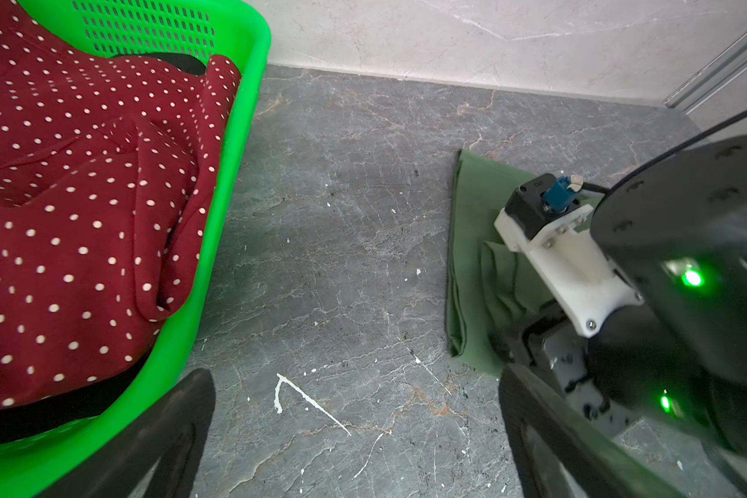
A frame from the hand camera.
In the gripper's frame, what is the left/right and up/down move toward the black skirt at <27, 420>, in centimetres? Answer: To line the gripper up with the black skirt at <27, 420> in its own frame, it should move 17.0 centimetres left and 6.6 centimetres down.
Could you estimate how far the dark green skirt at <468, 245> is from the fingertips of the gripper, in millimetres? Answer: It's 258 millimetres.
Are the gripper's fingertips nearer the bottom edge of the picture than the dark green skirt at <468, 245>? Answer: Yes.
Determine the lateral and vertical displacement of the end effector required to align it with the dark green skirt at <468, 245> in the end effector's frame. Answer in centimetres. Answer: Move the gripper 12.1 centimetres right and 7.7 centimetres down.
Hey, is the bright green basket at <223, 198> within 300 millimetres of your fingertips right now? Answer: Yes.
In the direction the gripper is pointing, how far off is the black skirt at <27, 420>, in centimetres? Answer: 3.0 centimetres forward.
